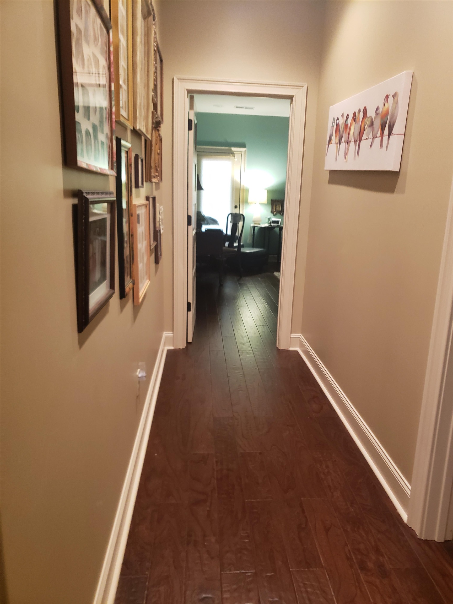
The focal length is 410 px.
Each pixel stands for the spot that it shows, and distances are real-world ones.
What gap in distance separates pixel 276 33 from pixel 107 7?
2115mm

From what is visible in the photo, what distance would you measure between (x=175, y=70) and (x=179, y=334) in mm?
1974

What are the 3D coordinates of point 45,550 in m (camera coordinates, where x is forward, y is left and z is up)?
(0.78, 0.34, -0.47)

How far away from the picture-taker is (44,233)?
2.46ft

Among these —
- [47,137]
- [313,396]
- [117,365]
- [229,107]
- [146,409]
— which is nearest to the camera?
[47,137]

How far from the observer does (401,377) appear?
6.00 ft

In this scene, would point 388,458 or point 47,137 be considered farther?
point 388,458

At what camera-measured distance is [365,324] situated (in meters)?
2.20

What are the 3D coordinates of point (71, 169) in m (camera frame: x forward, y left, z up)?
(0.91, 0.34, 0.29)

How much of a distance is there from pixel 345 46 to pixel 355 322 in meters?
1.69

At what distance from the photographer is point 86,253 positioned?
38.9 inches

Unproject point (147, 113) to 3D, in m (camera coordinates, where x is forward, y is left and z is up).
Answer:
(2.04, 0.39, 0.93)

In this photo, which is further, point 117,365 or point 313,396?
point 313,396

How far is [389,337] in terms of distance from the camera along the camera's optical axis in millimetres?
1940

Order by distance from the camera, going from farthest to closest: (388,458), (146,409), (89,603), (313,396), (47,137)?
(313,396), (146,409), (388,458), (89,603), (47,137)

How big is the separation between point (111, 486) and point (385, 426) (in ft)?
4.19

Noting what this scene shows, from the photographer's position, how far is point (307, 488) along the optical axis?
190 cm

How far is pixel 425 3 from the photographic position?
1.66m

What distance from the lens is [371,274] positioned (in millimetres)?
2127

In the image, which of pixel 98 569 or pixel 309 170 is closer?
pixel 98 569

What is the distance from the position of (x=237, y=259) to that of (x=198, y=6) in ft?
13.0

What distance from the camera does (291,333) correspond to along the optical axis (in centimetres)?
354

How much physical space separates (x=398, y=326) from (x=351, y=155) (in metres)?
1.08
